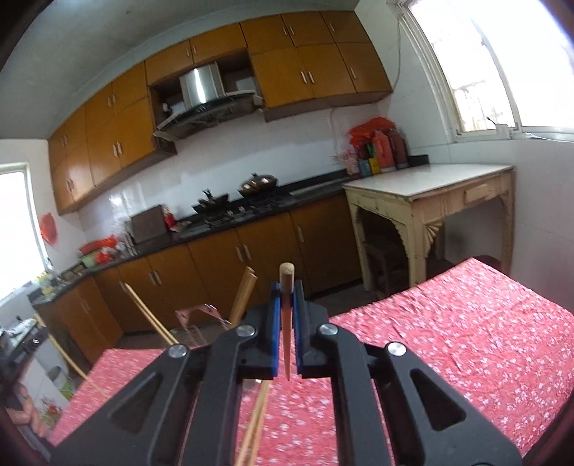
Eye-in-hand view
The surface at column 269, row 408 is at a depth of 10.9 inches.
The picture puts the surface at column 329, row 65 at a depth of 53.0 inches.
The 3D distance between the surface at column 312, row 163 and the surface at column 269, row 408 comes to 73.7 inches.
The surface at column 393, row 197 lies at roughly 28.6 inches from the camera.
